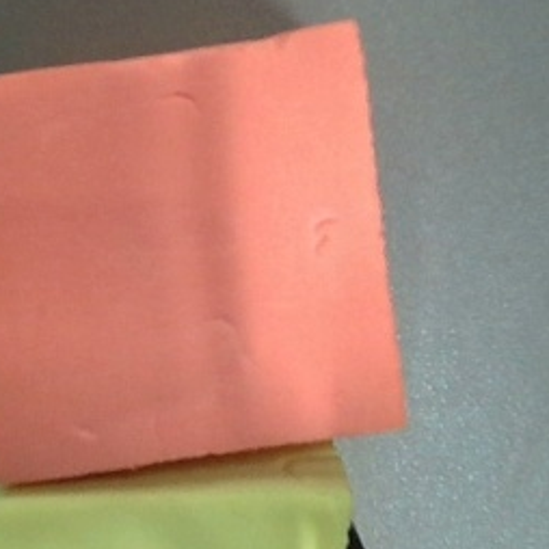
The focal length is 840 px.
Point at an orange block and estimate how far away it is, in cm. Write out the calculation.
Location: (161, 221)
Endpoints: (136, 58), (198, 453)
Apparent span = sqrt((198 - 136)**2 + (453 - 58)**2) = 400 px
Actual span ~ 5.7 cm
Distance = focal length * actual span / apparent span = 840 * 5.7 / 400 = 12.0 cm
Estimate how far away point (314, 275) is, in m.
0.12
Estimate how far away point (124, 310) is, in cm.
11.9
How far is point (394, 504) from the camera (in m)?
0.19
